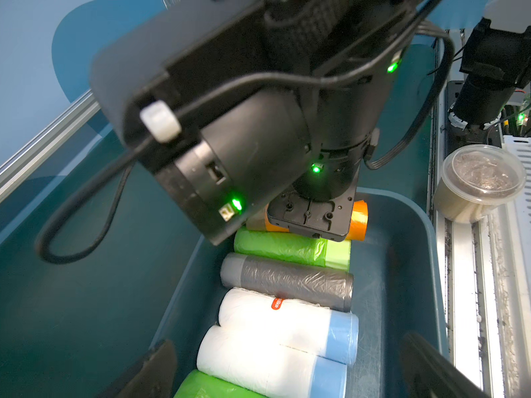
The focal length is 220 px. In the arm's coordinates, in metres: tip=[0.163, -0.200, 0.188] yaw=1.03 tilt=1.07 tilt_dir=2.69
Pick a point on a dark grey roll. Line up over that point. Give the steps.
Dark grey roll: at (320, 285)
Where the gripper would land: (307, 358)
Offset right in the picture ≈ 0.018 m
Offset up in the picture ≈ 0.062 m
Picture right, in the arm's axes = (cos(yaw), sin(yaw)) = (cos(1.03), sin(1.03)) = (0.515, 0.857)
Picture up, in the arm's axes = (-sin(yaw), cos(yaw)) = (-0.857, 0.515)
Move = offset right × picture right + offset up × picture up = 0.018 × (0.515, 0.857) + 0.062 × (-0.857, 0.515) = (-0.044, 0.047) m
Target = tip + move = (0.163, -0.200) + (-0.044, 0.047) = (0.119, -0.153) m
Distance to move = √((-0.044)² + 0.047²) = 0.064 m
Lined up before moving (within 0.02 m)? 0.064 ≥ 0.02, so no
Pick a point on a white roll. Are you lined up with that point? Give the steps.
White roll: at (304, 326)
Where the gripper would land: (307, 358)
Offset right in the picture ≈ -0.001 m
Offset up in the picture ≈ 0.024 m
Picture right, in the arm's axes = (cos(yaw), sin(yaw)) = (cos(1.03), sin(1.03)) = (0.515, 0.857)
Picture up, in the arm's axes = (-sin(yaw), cos(yaw)) = (-0.857, 0.515)
Move = offset right × picture right + offset up × picture up = -0.001 × (0.515, 0.857) + 0.024 × (-0.857, 0.515) = (-0.021, 0.012) m
Target = tip + move = (0.163, -0.200) + (-0.021, 0.012) = (0.142, -0.188) m
Distance to move = √((-0.021)² + 0.012²) = 0.024 m
Lined up (within 0.02 m)? 0.024 ≥ 0.02, so no
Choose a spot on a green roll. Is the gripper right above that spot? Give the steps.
Green roll: at (284, 246)
Where the gripper would land: (307, 358)
Offset right in the picture ≈ -0.020 m
Offset up in the picture ≈ 0.105 m
Picture right, in the arm's axes = (cos(yaw), sin(yaw)) = (cos(1.03), sin(1.03)) = (0.515, 0.857)
Picture up, in the arm's axes = (-sin(yaw), cos(yaw)) = (-0.857, 0.515)
Move = offset right × picture right + offset up × picture up = -0.020 × (0.515, 0.857) + 0.105 × (-0.857, 0.515) = (-0.100, 0.037) m
Target = tip + move = (0.163, -0.200) + (-0.100, 0.037) = (0.063, -0.163) m
Distance to move = √((-0.100)² + 0.037²) = 0.107 m
Lined up (within 0.02 m)? 0.107 ≥ 0.02, so no
